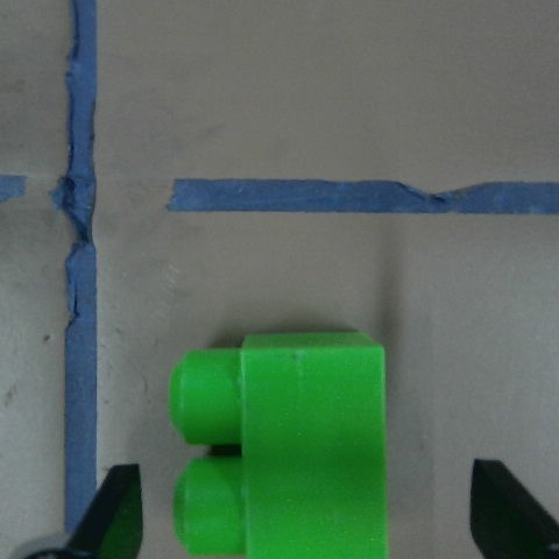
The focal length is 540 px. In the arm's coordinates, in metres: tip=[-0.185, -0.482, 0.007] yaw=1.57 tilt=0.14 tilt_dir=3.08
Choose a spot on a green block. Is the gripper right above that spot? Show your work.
Green block: pixel (298, 398)
Going straight down, the gripper lands at: (303, 474)
Offset right in the picture ≈ -0.003 m
Offset up in the picture ≈ 0.026 m
Picture right, in the arm's axes = (cos(yaw), sin(yaw)) = (cos(1.57), sin(1.57)) = (0.001, 1.000)
Picture up, in the arm's axes = (-sin(yaw), cos(yaw)) = (-1.000, 0.001)
Move = offset right * picture right + offset up * picture up = -0.003 * (0.001, 1.000) + 0.026 * (-1.000, 0.001) = (-0.026, -0.003) m
Target = tip + move = (-0.185, -0.482) + (-0.026, -0.003) = (-0.211, -0.485) m
Distance to move = sqrt((-0.026)^2 + (-0.003)^2) = 0.026 m
Lined up (within 0.02 m)? 0.026 >= 0.02, so no
